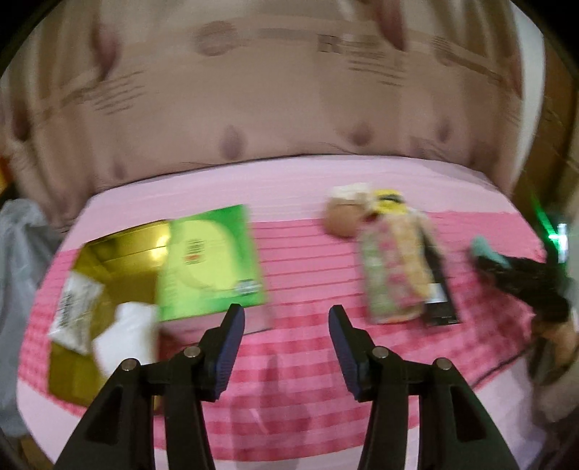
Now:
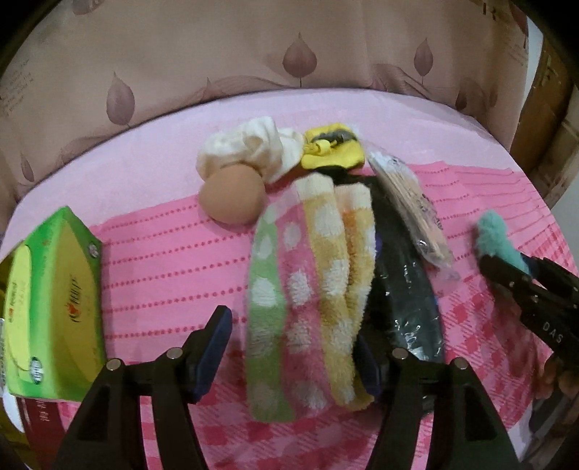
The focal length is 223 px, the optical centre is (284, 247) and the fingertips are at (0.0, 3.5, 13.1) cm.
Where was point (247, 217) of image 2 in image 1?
[352, 233]
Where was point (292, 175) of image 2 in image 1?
[374, 215]
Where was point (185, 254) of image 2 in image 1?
[317, 249]
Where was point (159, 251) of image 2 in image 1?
[298, 246]
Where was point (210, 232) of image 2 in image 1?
[330, 239]
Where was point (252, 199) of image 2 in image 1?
[354, 224]
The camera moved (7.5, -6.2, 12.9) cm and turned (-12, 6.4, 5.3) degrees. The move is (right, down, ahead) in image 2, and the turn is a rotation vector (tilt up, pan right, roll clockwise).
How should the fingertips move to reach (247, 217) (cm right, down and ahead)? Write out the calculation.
In image 1: (352, 233)
Lens distortion: small
Without the rotation = (352, 233) rotated by (12, -6.4, -5.3) degrees = (324, 181)
Shift in x = 324 - 247 = 77 px
Pixels from centre = 324 - 284 = 40 px
Depth = (focal length * move right - pixels from centre * move ahead) / shift = (223 * 7.5 - 40 * 12.9) / 77 = (1672.5 - 516) / 77 = 1156.5 / 77 = 15.0 cm
Right of the camera = (x - centre x) * depth / focal length = (247 - 284) * 15.0 / 223 = -2.5 cm
Down from the camera = (y - centre y) * depth / focal length = (217 - 247) * 15.0 / 223 = -2.0 cm
From the fingertips = (right, down, depth) - fingertips = (-2.5, -2.0, 15.0) - (0.0, 3.5, 13.1) = (-2.5, -5.5, 1.9) cm
Is that point where the fingertips would close? no
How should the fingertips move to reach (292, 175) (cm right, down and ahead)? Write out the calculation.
In image 1: (374, 215)
Lens distortion: too large to triangulate
Estimated depth ≈ 16.2 cm
Right of the camera ≈ 0.6 cm
Down from the camera ≈ -5.4 cm
From the fingertips = (right, down, depth) - fingertips = (0.6, -5.4, 16.2) - (0.0, 3.5, 13.1) = (0.6, -8.9, 3.1) cm
Is that point where the fingertips would close? no
